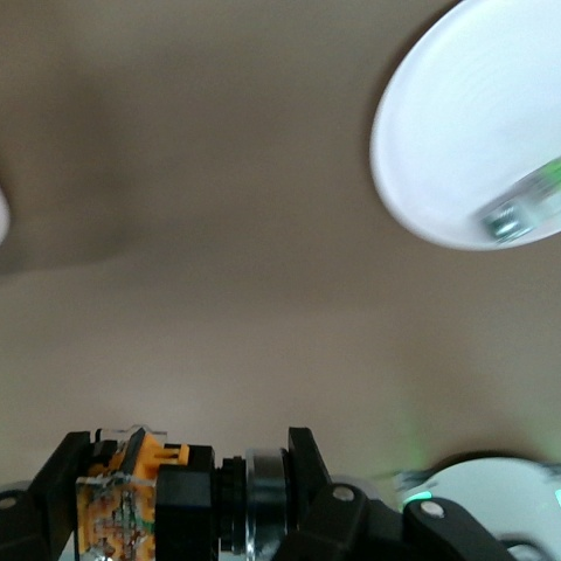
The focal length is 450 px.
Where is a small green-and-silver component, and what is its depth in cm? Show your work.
Position in the image: (530, 199)
Endpoints: (528, 175), (556, 231)
Apparent size = √((556 − 528)² + (231 − 175)²) = 63 px
True size ≈ 4.5 cm
Distance from the camera = focal length × true size / apparent size = 450 × 4.5 / 63 = 32.1 cm
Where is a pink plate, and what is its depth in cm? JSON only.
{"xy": [449, 129], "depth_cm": 31.5}
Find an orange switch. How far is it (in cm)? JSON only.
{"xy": [147, 455], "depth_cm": 14.2}
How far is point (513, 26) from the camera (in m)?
0.275
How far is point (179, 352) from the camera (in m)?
0.491
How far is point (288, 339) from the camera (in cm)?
45.9
